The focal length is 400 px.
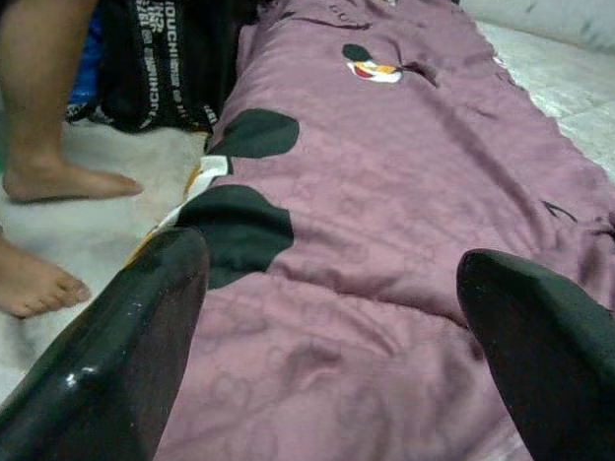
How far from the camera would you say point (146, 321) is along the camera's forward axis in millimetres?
65

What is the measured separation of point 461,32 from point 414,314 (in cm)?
82.3

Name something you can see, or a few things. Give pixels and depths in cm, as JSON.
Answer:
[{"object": "blanket", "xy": [388, 193], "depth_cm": 30.7}]

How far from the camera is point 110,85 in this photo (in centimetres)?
102.2

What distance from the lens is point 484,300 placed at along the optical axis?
91 millimetres

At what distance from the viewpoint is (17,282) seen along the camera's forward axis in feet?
2.151

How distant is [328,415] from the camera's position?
134mm

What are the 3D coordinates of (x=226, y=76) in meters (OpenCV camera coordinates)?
(-0.213, -0.405, 1.053)

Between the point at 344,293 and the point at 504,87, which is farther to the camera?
the point at 504,87

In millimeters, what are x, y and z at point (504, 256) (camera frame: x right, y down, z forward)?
(43, 6, 87)

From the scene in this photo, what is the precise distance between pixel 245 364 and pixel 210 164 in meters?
0.219

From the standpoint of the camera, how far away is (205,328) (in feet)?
0.588

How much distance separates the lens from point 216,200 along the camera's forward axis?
258mm

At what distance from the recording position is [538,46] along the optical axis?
109.3 centimetres

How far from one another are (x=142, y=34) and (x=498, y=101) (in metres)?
0.813

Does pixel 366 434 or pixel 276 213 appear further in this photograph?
pixel 276 213

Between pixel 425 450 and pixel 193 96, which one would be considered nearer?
pixel 425 450

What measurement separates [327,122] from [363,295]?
0.771 feet
